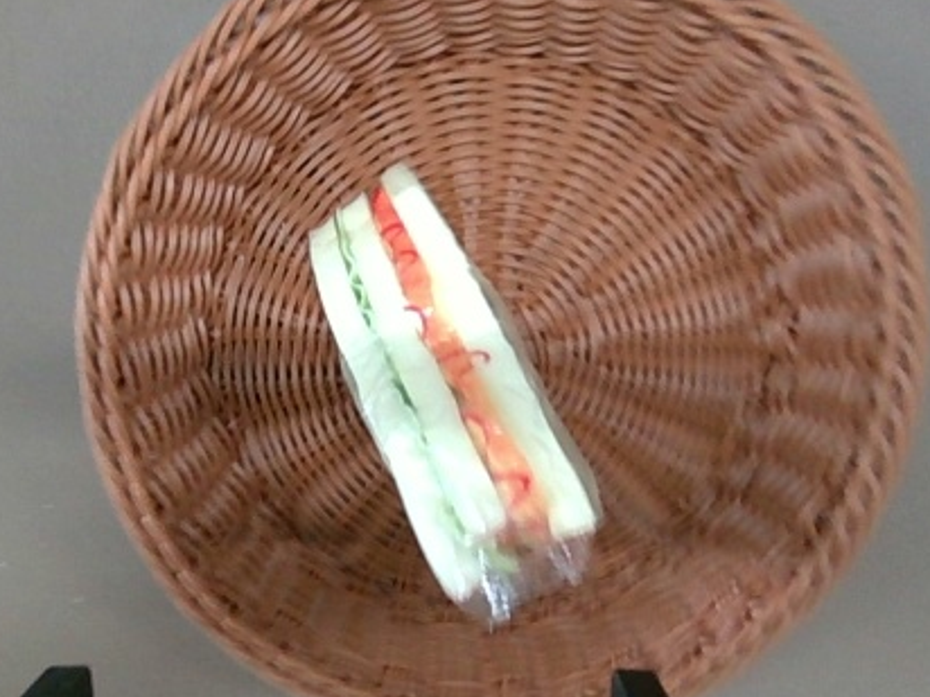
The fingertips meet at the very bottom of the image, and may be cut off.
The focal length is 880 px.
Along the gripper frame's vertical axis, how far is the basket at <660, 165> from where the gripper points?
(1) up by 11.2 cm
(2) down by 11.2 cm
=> 1
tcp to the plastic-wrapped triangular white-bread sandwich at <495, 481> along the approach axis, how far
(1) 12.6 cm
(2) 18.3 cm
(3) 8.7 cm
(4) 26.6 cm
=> 3
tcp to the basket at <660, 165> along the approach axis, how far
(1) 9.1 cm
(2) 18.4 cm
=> 2
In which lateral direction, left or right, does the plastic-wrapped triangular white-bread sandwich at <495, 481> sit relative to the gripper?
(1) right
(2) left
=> 1
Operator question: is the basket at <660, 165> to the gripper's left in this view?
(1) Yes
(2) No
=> 2
